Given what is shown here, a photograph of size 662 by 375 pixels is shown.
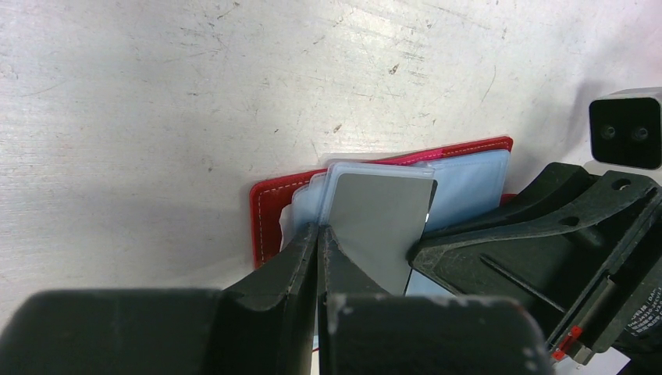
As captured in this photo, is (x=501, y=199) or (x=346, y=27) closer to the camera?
(x=346, y=27)

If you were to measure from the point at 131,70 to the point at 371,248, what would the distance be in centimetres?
12.3

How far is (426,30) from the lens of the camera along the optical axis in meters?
0.138

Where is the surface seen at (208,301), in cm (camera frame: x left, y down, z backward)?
(1.1, 1.0, -3.2)

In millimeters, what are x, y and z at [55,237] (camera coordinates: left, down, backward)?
(86, 14, -105)

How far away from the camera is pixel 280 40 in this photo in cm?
11.2

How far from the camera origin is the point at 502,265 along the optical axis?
0.169 metres

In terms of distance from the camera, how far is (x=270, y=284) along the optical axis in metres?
0.080

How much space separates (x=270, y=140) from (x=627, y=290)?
0.185 meters

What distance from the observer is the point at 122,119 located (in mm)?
100

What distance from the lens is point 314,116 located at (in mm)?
131

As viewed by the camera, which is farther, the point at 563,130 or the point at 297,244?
the point at 563,130

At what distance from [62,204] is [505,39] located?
0.195m

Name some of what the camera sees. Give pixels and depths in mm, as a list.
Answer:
- grey credit card [381,223]: 164 mm
- holder [265,211]: 138 mm
- sleeve [332,176]: 143 mm

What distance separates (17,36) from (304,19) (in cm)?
7.7

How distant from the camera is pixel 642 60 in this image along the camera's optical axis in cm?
24.1

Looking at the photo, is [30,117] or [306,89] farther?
[306,89]

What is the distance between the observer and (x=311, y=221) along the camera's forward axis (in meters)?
0.148
